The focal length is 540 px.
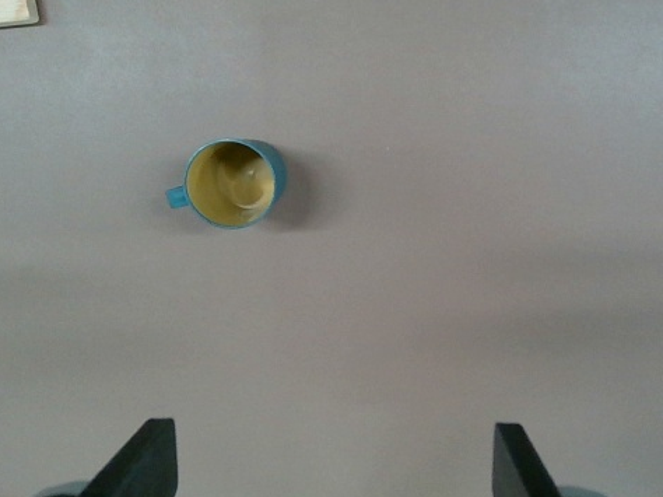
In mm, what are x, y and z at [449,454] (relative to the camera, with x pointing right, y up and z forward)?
(140, -243, 633)

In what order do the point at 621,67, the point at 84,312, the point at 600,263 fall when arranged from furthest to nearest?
the point at 84,312 > the point at 600,263 > the point at 621,67

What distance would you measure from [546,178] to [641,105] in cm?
12.1

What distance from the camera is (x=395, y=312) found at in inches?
23.58

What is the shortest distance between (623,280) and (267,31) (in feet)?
1.511

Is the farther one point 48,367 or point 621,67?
point 48,367

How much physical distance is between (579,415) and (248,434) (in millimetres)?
387

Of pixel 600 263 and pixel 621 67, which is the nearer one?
pixel 621 67

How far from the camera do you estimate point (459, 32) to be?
1.732 ft

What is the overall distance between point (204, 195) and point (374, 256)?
7.33 inches

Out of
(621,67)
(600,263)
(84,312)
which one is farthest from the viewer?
(84,312)

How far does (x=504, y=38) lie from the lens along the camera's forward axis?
1.725ft

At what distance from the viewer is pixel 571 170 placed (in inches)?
21.62

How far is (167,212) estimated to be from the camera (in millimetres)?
593

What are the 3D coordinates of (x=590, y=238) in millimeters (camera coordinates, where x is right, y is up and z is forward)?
(280, 11, 563)

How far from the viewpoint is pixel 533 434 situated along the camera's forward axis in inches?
24.39

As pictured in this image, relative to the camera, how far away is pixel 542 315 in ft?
1.925

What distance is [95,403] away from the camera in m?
0.651

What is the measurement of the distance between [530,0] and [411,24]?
12.0cm

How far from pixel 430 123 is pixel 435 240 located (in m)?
0.123

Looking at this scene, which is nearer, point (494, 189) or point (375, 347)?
point (494, 189)

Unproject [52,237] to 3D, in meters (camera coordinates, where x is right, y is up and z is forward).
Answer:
(-0.301, 0.012, 0.608)

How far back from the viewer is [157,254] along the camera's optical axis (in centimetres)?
60.4
